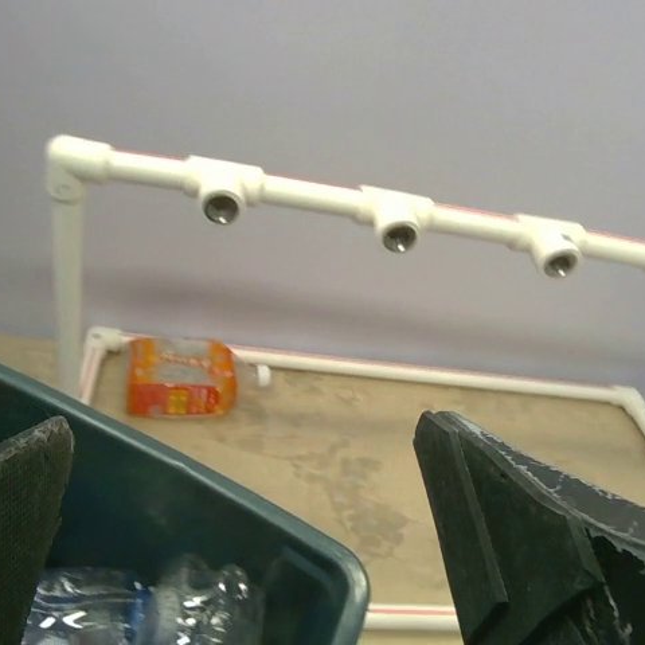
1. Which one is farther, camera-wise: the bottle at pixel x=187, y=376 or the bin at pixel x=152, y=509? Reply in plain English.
Ranking the bottle at pixel x=187, y=376 and the bin at pixel x=152, y=509 by depth, the farther comes out as the bottle.
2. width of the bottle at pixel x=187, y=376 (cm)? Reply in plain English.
The physical width of the bottle at pixel x=187, y=376 comes out to 10.7 cm.
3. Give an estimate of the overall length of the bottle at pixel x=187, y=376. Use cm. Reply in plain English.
The longest measurement of the bottle at pixel x=187, y=376 is around 19.3 cm.
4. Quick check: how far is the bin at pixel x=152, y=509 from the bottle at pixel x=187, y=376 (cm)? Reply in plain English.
The actual distance between the bin at pixel x=152, y=509 and the bottle at pixel x=187, y=376 is close to 41.4 cm.
